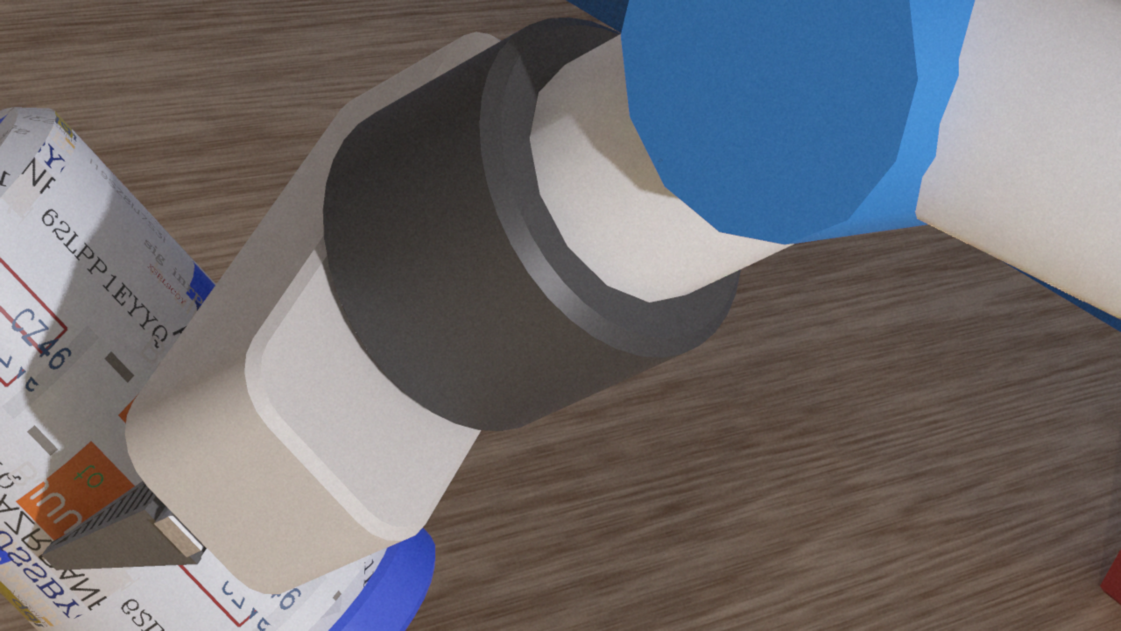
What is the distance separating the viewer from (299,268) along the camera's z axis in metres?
0.690

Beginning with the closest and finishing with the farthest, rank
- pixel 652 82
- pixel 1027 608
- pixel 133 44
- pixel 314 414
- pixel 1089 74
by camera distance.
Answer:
1. pixel 1089 74
2. pixel 652 82
3. pixel 314 414
4. pixel 1027 608
5. pixel 133 44

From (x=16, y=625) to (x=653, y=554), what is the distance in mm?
601

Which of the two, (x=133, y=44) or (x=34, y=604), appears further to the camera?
(x=133, y=44)

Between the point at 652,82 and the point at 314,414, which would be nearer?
the point at 652,82

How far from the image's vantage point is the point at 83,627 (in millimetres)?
772

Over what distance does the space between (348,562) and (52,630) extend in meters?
0.116

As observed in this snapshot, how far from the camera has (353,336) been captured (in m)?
0.691

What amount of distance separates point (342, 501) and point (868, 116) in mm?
146

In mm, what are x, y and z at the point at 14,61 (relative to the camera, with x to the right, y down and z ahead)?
(-484, -225, 3004)

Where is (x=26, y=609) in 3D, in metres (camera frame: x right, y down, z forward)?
(-0.123, 0.068, 0.781)

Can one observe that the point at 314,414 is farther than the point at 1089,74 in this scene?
Yes

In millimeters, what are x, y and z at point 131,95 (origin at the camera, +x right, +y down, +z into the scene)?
(-384, -197, 3036)

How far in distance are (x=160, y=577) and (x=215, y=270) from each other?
2.072m

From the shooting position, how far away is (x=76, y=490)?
29.62 inches

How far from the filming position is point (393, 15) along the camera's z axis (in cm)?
341.1

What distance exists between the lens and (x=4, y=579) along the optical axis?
0.774 meters

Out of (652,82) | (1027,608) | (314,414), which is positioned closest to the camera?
(652,82)

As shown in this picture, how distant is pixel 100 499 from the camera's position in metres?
0.753

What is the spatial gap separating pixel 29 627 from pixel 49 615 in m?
1.549

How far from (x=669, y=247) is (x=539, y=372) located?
0.042 meters

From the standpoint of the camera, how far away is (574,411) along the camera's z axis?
2.851 meters

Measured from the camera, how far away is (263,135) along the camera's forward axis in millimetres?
3069
